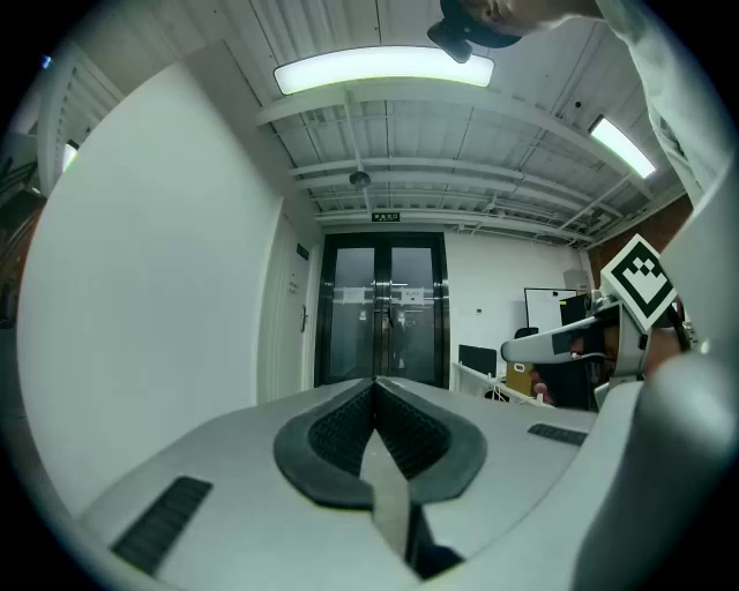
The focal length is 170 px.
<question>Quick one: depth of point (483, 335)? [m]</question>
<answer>2.140 m.</answer>
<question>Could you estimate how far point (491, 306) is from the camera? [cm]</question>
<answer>Close to 219.5 cm.</answer>
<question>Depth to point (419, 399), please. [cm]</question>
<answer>The depth is 7.6 cm.</answer>
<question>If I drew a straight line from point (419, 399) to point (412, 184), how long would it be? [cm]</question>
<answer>I get 232.4 cm.</answer>
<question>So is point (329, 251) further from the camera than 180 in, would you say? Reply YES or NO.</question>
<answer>NO</answer>
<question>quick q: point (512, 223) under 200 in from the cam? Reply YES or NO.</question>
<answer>YES</answer>
